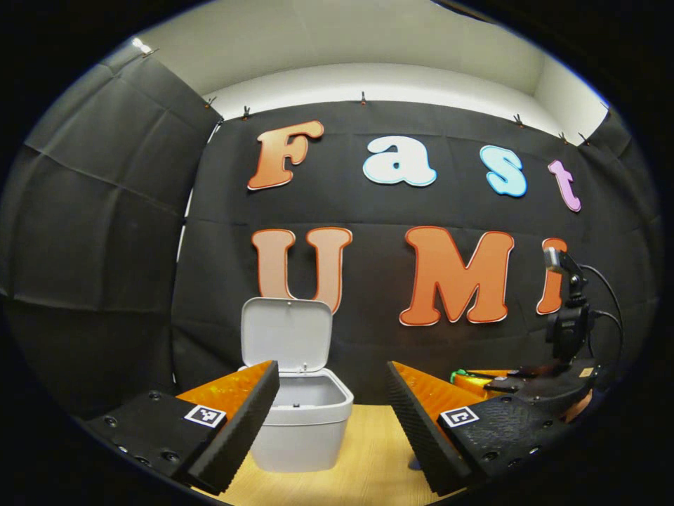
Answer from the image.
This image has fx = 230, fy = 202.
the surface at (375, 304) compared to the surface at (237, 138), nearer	The surface at (375, 304).
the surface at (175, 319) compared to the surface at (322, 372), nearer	The surface at (322, 372).
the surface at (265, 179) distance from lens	79.1 cm.
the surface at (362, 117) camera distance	78.3 cm.
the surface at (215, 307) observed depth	69.0 cm.
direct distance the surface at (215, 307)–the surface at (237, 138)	85.1 cm.
